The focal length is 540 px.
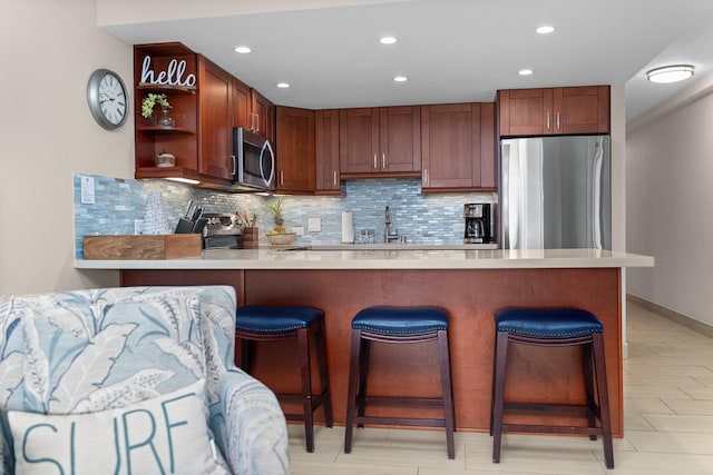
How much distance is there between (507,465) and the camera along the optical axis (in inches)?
95.0

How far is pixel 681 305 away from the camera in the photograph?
582cm

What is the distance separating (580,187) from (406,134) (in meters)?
1.64

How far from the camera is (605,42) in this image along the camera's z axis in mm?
3393

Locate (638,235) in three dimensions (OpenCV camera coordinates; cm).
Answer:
(373, -3, 713)

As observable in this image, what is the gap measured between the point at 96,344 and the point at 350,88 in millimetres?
3422

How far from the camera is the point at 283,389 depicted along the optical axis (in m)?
2.91

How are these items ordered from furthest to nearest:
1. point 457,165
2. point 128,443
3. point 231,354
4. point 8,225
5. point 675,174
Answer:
point 675,174 → point 457,165 → point 8,225 → point 231,354 → point 128,443

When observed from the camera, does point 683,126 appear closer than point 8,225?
No

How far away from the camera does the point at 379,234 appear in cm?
556

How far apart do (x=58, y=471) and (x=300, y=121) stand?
429cm

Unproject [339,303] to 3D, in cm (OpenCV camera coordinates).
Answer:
(-9, 35, 286)

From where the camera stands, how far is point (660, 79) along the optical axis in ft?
15.3

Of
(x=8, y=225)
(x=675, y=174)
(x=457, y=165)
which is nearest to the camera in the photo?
(x=8, y=225)

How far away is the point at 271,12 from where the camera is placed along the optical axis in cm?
287

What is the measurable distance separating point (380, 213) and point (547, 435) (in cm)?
320

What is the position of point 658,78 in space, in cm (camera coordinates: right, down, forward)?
(260, -137, 464)

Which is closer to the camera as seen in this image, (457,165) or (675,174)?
(457,165)

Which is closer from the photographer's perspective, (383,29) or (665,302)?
(383,29)

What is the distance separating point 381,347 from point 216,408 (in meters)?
1.36

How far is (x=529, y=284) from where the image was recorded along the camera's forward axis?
273 centimetres

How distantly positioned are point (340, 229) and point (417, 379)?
9.77 feet

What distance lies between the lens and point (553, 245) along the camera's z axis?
443 cm
